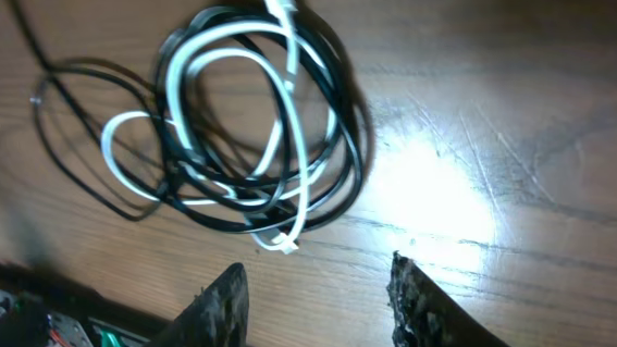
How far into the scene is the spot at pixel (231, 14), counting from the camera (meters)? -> Roughly 0.159 meters
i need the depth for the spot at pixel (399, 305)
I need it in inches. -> Roughly 3.7 inches
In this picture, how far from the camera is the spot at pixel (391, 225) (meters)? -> Roughly 0.177 meters
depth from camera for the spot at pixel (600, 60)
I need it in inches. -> Roughly 4.5 inches
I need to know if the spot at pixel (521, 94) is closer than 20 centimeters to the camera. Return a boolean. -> True
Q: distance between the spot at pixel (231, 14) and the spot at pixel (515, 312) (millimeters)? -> Roughly 194 millimeters
